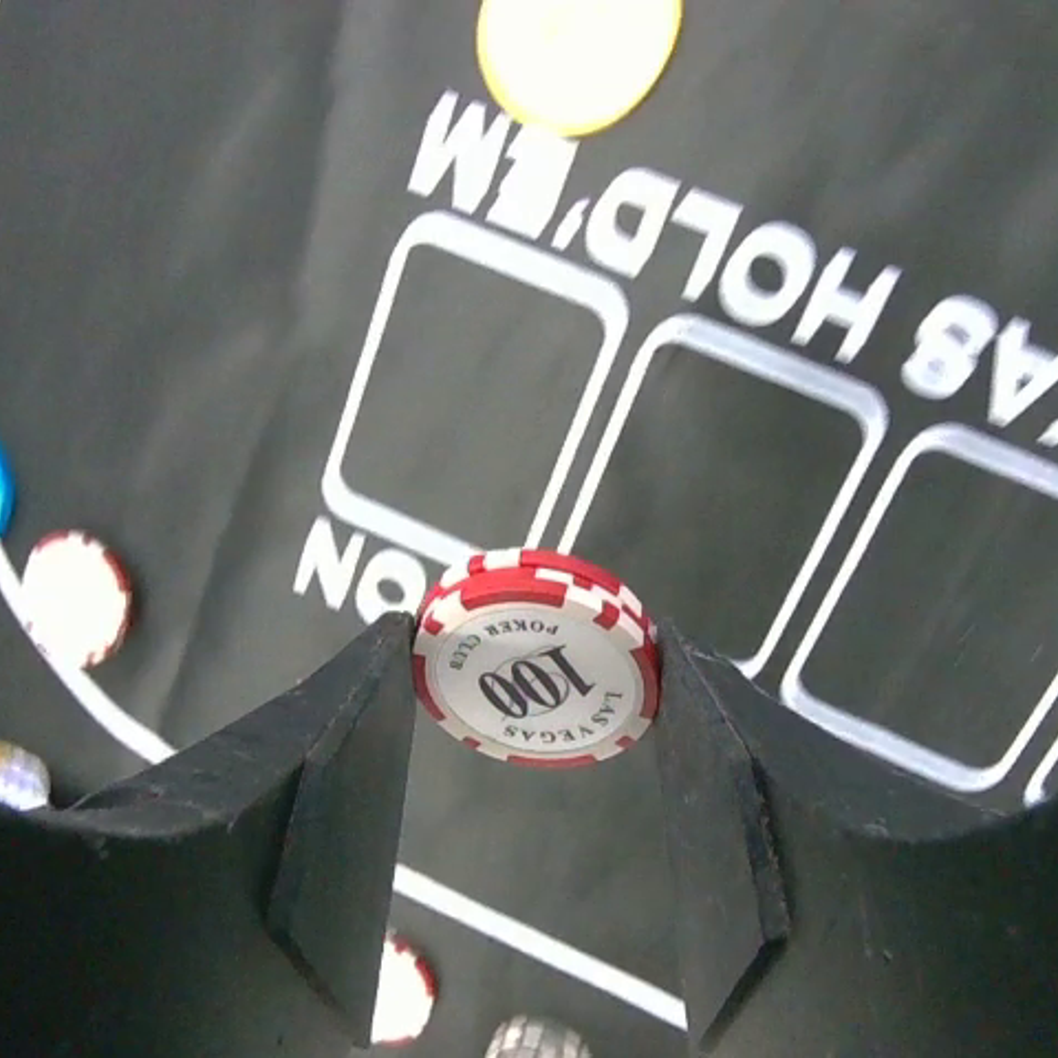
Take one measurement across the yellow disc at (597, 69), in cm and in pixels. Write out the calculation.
True span ≈ 5.1 cm
Edge pixels: (479, 69), (664, 69)
Span in pixels = 664 - 479 = 185 px
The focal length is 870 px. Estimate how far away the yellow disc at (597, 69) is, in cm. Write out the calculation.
Distance = focal length × true span / span in pixels = 870 × 5.1 / 185 = 24.0 cm
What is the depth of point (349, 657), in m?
0.12
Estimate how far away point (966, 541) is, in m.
0.24
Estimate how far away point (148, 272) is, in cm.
27.5
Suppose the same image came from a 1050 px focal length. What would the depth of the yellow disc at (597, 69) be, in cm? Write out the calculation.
Distance = focal length × true span / span in pixels = 1050 × 5.1 / 185 = 28.9 cm
